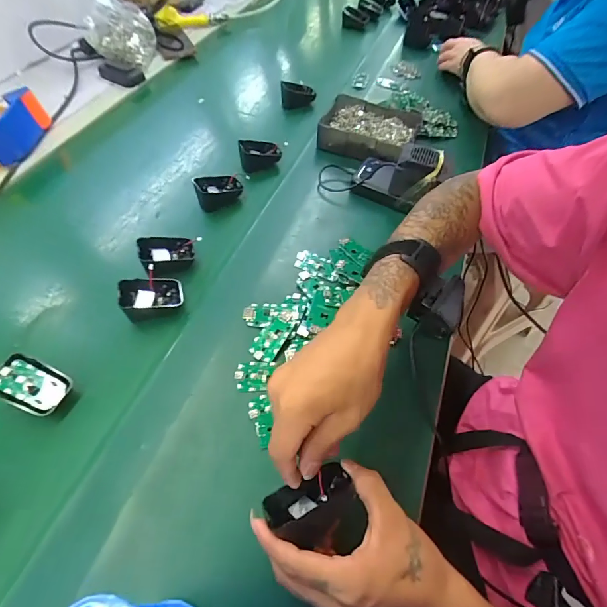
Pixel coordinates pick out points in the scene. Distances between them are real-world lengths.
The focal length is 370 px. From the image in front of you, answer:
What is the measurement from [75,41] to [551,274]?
1.075m

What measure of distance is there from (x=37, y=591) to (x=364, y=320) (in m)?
0.353

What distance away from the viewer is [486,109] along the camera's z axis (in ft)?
2.092

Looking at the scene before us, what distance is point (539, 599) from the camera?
30.2cm

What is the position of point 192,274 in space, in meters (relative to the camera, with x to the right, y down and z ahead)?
(-0.147, -0.038, 0.496)

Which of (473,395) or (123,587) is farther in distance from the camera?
(473,395)

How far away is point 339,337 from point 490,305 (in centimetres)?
81.0

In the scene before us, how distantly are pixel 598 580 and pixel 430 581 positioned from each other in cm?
19.7

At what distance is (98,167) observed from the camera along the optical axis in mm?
786

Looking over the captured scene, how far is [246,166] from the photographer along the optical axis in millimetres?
612

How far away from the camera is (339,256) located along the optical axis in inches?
19.64

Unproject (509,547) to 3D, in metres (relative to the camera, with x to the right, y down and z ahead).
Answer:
(0.210, 0.249, 0.382)

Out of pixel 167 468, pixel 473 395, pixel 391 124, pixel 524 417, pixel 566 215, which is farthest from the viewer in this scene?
pixel 391 124

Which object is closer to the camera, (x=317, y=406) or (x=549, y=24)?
(x=317, y=406)

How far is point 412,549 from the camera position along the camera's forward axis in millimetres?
271

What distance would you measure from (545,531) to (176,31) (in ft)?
4.068

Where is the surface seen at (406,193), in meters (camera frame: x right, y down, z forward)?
(0.150, -0.159, 0.544)

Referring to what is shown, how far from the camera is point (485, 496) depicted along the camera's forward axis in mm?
422

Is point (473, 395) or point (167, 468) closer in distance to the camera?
point (167, 468)

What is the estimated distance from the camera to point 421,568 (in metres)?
0.266

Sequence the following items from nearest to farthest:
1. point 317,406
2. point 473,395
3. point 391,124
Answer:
point 317,406 → point 473,395 → point 391,124

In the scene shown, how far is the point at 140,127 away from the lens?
82.9 centimetres

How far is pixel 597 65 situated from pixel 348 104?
14.82 inches
